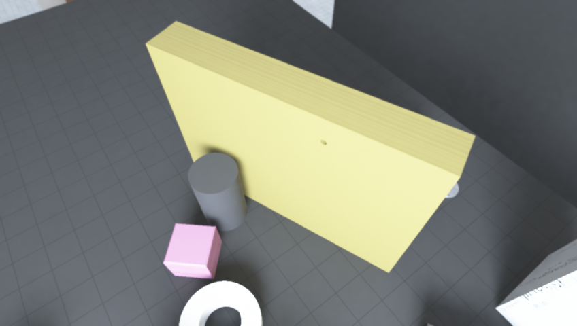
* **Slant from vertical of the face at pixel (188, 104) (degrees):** 0°
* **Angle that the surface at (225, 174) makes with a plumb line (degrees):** 90°
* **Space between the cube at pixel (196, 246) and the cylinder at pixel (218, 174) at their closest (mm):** 10 millimeters
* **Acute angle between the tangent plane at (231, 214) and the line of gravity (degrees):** 0°
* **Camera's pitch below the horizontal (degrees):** 55°
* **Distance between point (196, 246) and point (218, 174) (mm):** 61 millimeters
